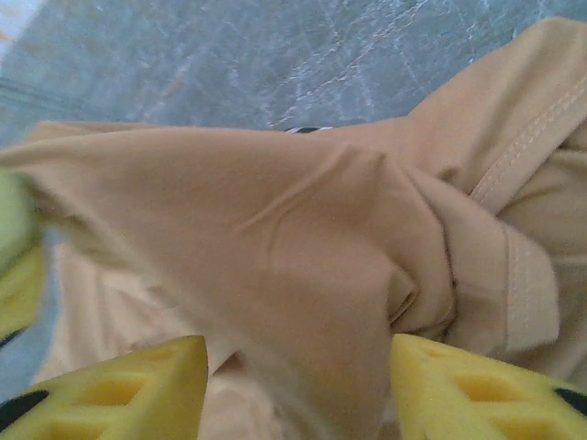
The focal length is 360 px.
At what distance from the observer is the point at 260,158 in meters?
0.106

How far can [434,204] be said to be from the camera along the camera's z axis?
0.424ft

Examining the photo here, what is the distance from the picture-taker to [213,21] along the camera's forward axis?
0.266 metres

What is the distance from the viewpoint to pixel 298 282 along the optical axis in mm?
113

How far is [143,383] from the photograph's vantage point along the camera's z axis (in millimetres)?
69

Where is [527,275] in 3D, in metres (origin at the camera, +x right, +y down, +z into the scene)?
(0.071, 0.018, 0.109)

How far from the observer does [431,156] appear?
0.142m

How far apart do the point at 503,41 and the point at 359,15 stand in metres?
0.076

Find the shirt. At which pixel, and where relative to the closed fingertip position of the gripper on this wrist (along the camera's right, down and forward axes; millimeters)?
(303, 229), offset (2, -31, 25)

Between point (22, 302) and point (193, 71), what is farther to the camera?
point (193, 71)

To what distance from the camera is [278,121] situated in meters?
0.219

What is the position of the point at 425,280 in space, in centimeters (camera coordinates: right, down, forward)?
(4.6, 2.3, 12.8)

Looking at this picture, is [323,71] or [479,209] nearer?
[479,209]

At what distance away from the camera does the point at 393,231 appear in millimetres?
130

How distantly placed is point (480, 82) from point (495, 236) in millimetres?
61

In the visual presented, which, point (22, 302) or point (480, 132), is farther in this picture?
point (480, 132)

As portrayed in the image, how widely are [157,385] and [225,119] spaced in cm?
21.0

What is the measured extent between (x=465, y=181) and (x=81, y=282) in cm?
35.4
